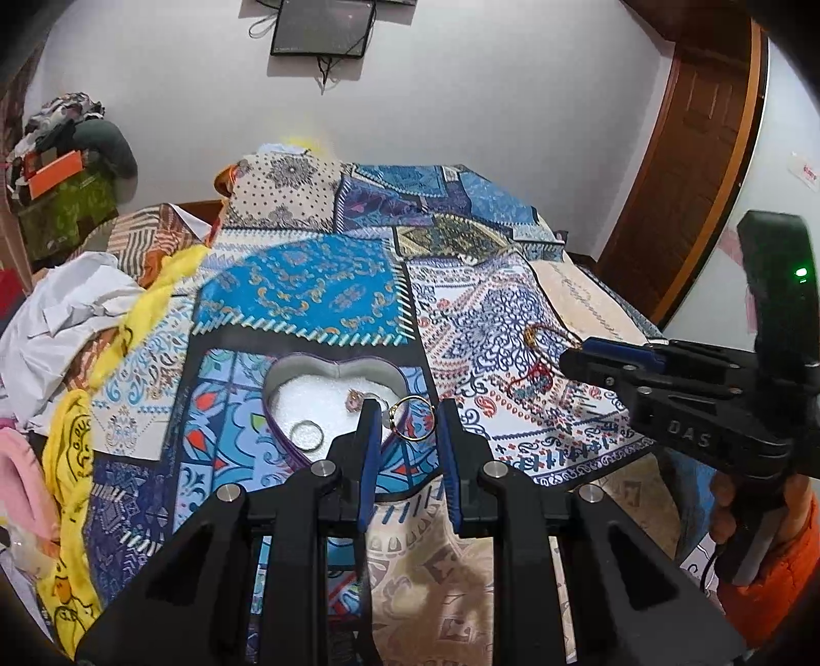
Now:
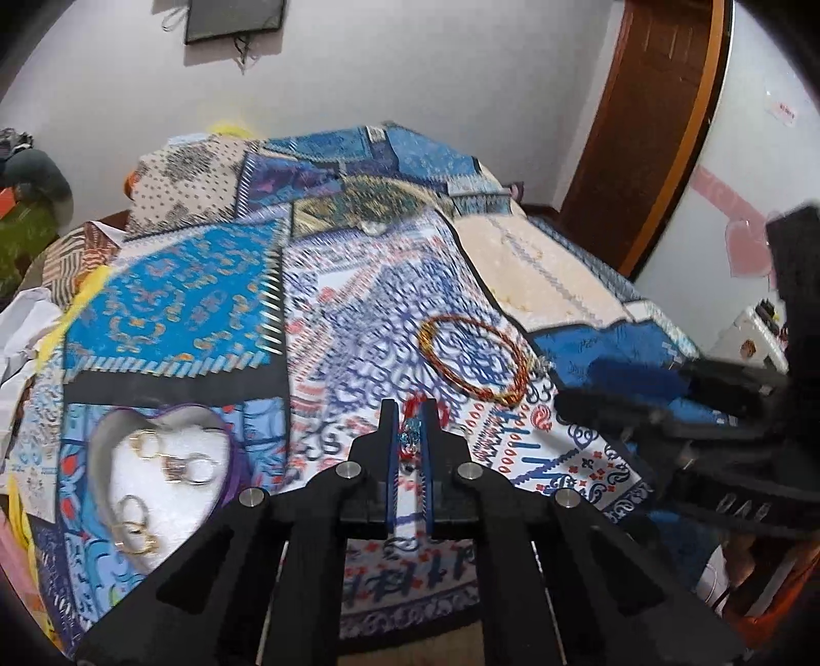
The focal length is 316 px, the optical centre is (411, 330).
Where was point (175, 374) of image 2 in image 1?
[325, 341]
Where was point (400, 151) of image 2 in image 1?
[471, 194]
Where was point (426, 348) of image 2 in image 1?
[530, 342]
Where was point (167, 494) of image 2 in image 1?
[342, 423]
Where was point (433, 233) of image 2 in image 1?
[522, 271]
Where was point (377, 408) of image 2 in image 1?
[506, 371]
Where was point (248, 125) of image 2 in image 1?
[322, 144]
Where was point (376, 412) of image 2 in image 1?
[506, 373]
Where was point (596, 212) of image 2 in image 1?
[632, 265]
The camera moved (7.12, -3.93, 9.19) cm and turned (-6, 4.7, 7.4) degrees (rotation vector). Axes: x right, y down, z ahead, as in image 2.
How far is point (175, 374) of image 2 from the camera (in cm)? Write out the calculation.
In image 1: (325, 341)
Lens distortion: too large to triangulate
Estimated depth ≈ 17.9 cm
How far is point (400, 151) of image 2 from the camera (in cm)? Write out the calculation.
In image 1: (471, 194)
Lens distortion: too large to triangulate
Estimated depth ≈ 64.8 cm
